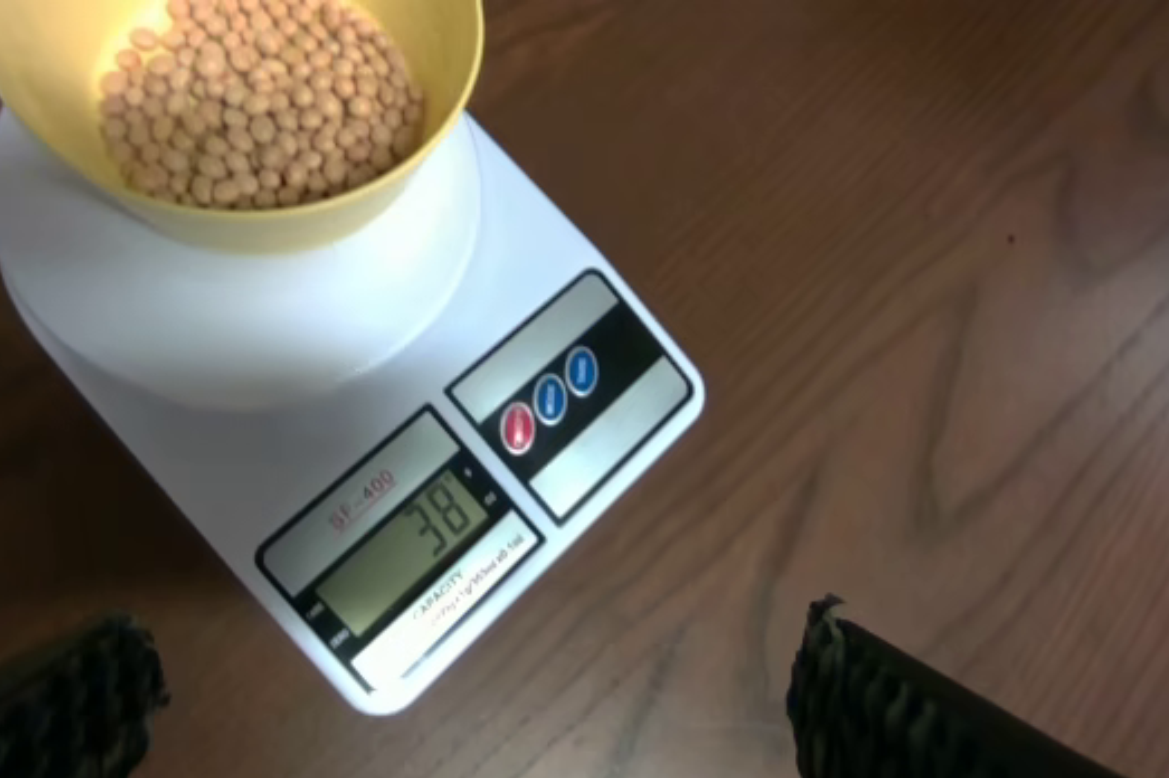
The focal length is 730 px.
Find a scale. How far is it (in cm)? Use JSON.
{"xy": [394, 399], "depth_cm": 21.7}
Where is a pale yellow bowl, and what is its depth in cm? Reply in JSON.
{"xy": [52, 41], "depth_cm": 18.4}
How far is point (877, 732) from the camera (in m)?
0.082
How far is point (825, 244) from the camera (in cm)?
28.5
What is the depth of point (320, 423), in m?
0.211
